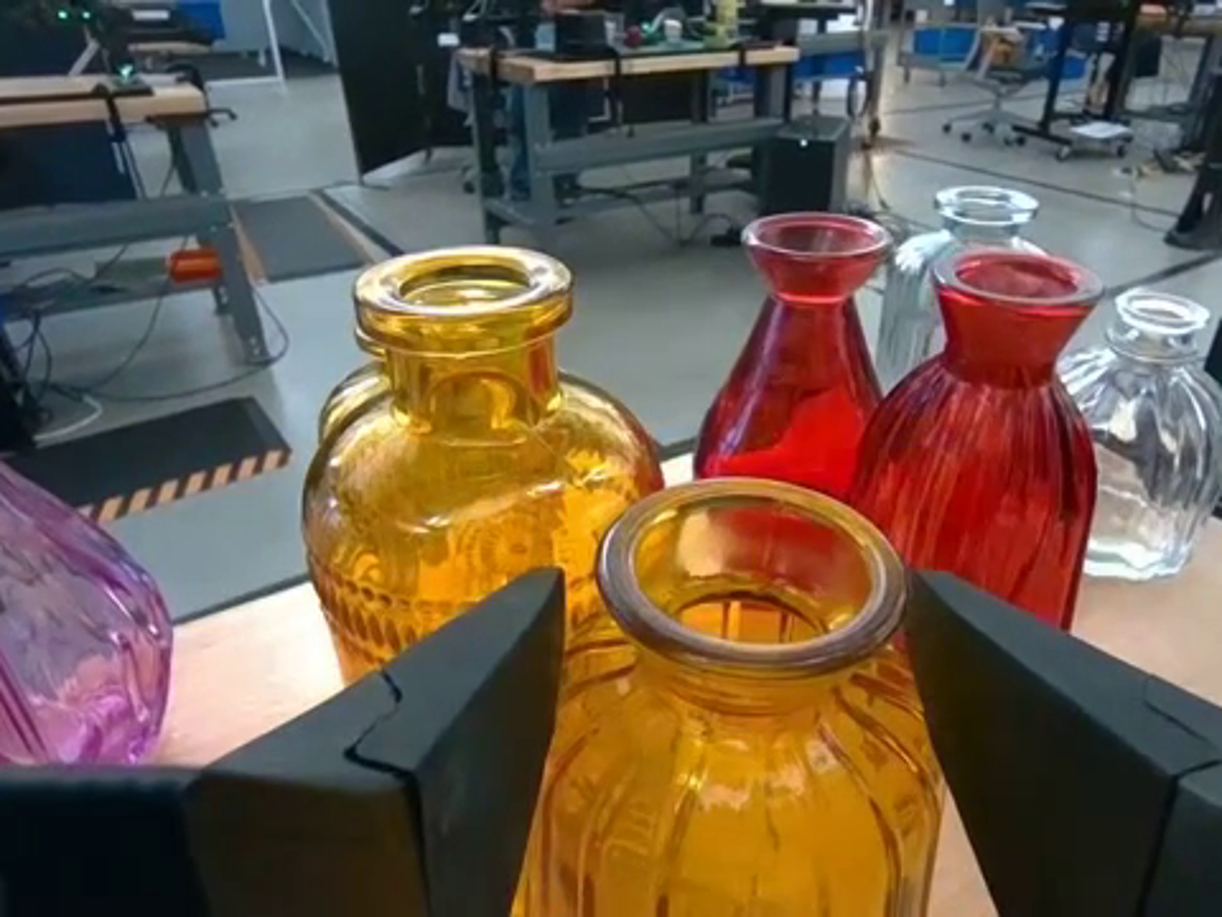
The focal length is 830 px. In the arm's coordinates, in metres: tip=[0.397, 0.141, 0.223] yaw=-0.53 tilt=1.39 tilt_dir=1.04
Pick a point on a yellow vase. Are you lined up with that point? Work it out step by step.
Yellow vase: at (479, 469)
Spot straight below the gripper: (748, 638)
Error right in the image ≈ -0.041 m
Error up in the image ≈ 0.028 m
Image right, in the arm's axes = (cos(yaw), sin(yaw)) = (cos(-0.53), sin(-0.53)) = (0.863, -0.506)
Image up, in the arm's axes = (-sin(yaw), cos(yaw)) = (0.506, 0.863)
Move = error right × image right + error up × image up = -0.041 × (0.863, -0.506) + 0.028 × (0.506, 0.863) = (-0.021, 0.045) m
Target = tip + move = (0.397, 0.141) + (-0.021, 0.045) = (0.376, 0.186) m
Distance to move = √((-0.021)² + 0.045²) = 0.050 m
Lined up (within 0.02 m)? 0.050 ≥ 0.02, so no
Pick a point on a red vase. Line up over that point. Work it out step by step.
Red vase: at (971, 487)
Spot straight below the gripper: (748, 638)
Error right in the image ≈ 0.058 m
Error up in the image ≈ 0.076 m
Image right, in the arm's axes = (cos(yaw), sin(yaw)) = (cos(-0.53), sin(-0.53)) = (0.863, -0.506)
Image up, in the arm's axes = (-sin(yaw), cos(yaw)) = (0.506, 0.863)
Move = error right × image right + error up × image up = 0.058 × (0.863, -0.506) + 0.076 × (0.506, 0.863) = (0.089, 0.036) m
Target = tip + move = (0.397, 0.141) + (0.089, 0.036) = (0.486, 0.177) m
Distance to move = √(0.089² + 0.036²) = 0.096 m
Lined up already (within 0.02 m)? 0.096 ≥ 0.02, so no
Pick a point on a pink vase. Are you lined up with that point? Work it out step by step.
Pink vase: at (72, 610)
Spot straight below the gripper: (748, 638)
Error right in the image ≈ -0.138 m
Error up in the image ≈ 0.049 m
Image right, in the arm's axes = (cos(yaw), sin(yaw)) = (cos(-0.53), sin(-0.53)) = (0.863, -0.506)
Image up, in the arm's axes = (-sin(yaw), cos(yaw)) = (0.506, 0.863)
Move = error right × image right + error up × image up = -0.138 × (0.863, -0.506) + 0.049 × (0.506, 0.863) = (-0.094, 0.112) m
Target = tip + move = (0.397, 0.141) + (-0.094, 0.112) = (0.303, 0.253) m
Distance to move = √((-0.094)² + 0.112²) = 0.146 m
Lined up (within 0.02 m)? 0.146 ≥ 0.02, so no
